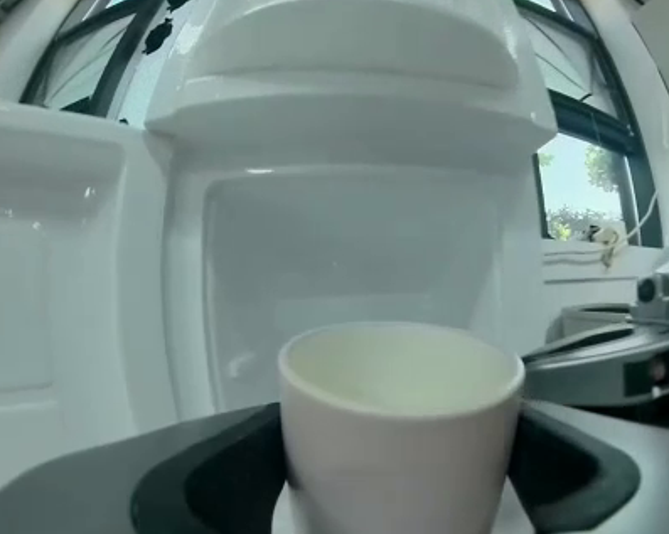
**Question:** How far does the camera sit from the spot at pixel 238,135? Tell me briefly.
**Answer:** About 16.9 cm from the camera.

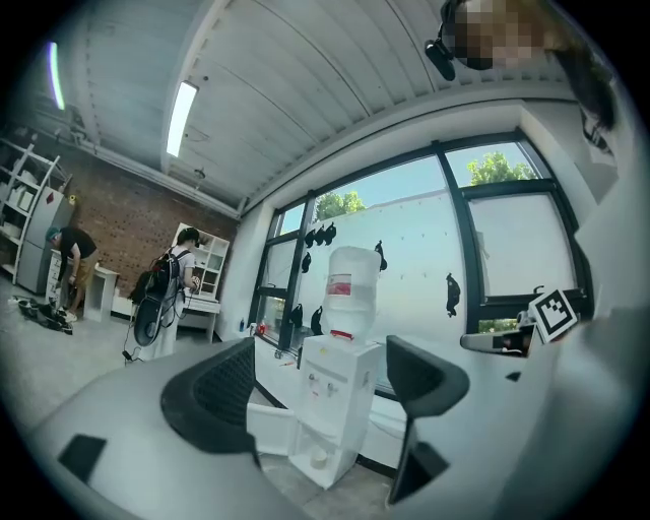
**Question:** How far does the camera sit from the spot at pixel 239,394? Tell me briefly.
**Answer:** About 6.0 cm from the camera.

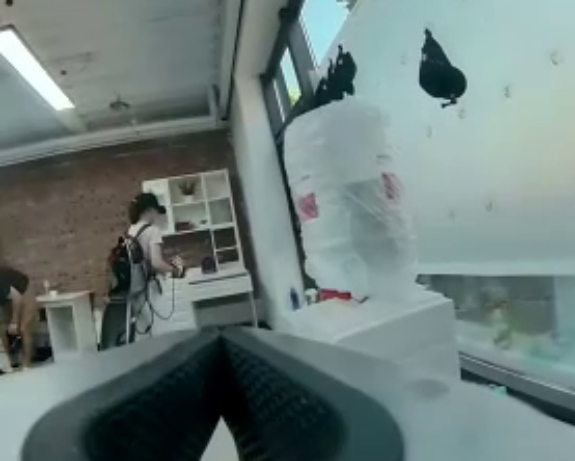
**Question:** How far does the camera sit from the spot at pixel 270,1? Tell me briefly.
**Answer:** About 182.5 cm from the camera.

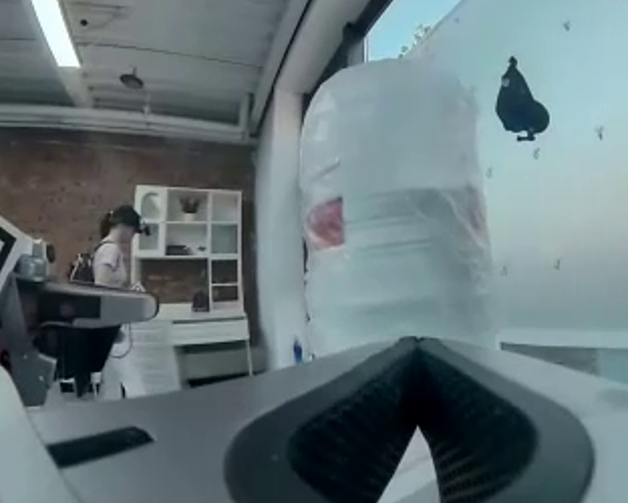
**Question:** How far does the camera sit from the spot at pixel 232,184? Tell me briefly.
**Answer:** About 350.7 cm from the camera.

